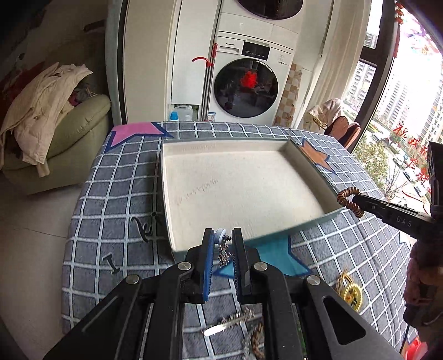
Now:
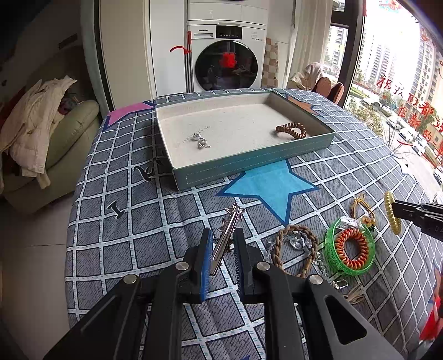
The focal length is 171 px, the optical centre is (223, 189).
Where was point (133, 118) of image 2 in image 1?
[139, 143]
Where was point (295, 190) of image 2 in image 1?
[288, 274]
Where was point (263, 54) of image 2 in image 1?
[285, 80]
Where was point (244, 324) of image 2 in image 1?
out of view
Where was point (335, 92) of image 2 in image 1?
[351, 133]
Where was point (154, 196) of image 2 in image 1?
[150, 262]
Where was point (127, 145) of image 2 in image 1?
[127, 182]
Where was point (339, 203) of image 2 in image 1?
hidden
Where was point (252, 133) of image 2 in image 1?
[260, 197]
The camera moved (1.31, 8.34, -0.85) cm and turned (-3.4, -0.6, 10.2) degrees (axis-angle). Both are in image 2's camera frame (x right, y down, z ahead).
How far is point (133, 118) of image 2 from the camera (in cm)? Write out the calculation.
In image 1: (139, 143)
Lens distortion: too large to triangulate
Depth by eye ~ 34.4 cm
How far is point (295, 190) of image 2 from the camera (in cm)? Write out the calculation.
In image 1: (288, 274)
Lens distortion: too large to triangulate
Depth by eye ~ 20.9 cm
